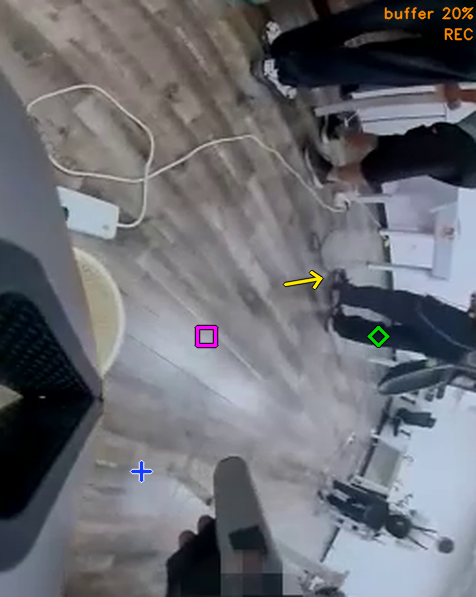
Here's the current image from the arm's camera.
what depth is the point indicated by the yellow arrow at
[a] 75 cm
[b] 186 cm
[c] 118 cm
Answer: b
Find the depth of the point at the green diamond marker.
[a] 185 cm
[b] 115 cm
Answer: a
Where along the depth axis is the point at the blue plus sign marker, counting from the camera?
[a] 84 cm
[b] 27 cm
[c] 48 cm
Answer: a
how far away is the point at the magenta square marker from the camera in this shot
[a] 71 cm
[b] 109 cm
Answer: b
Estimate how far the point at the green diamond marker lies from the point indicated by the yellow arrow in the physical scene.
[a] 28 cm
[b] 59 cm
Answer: b
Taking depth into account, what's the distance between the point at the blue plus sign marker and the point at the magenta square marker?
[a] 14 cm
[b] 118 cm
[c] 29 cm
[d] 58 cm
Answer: d
